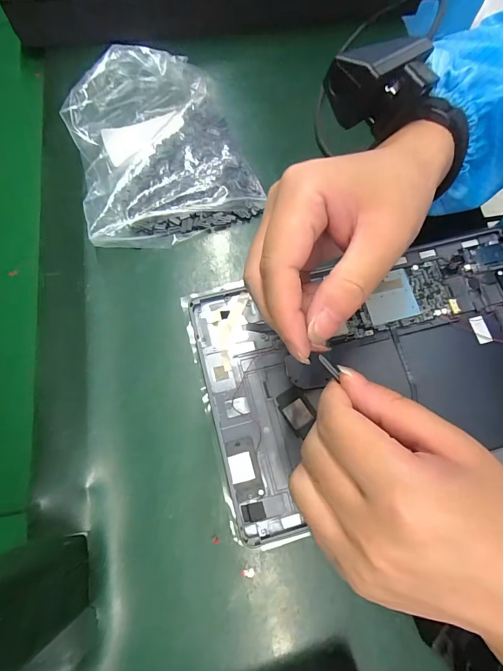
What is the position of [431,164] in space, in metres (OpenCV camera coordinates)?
(0.092, -0.087, 0.178)

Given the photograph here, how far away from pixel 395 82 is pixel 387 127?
0.023m

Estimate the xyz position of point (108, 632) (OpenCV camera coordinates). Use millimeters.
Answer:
(-89, 185, 219)

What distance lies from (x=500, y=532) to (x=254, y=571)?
162 millimetres

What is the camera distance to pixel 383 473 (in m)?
0.125

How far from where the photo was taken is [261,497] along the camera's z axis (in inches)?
8.70

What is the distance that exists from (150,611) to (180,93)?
0.422m

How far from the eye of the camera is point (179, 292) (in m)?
0.292

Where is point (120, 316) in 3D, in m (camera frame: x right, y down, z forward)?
(-0.105, -0.015, 0.283)

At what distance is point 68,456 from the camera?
247mm

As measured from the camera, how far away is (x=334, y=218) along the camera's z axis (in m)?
0.155

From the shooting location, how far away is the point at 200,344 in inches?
9.85

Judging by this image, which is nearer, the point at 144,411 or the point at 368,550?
the point at 368,550

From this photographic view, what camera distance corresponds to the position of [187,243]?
0.998 ft

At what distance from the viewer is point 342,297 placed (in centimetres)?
15.0

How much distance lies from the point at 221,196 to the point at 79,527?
26.9 cm

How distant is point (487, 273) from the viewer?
0.883 ft

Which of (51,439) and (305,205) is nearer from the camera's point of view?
(305,205)

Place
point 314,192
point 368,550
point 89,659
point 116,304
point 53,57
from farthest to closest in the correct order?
1. point 53,57
2. point 116,304
3. point 89,659
4. point 314,192
5. point 368,550

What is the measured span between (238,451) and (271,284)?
124 mm

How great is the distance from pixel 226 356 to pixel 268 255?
11.2 centimetres

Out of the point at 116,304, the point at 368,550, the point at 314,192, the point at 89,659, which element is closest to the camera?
the point at 368,550

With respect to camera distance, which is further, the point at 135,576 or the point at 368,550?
the point at 135,576
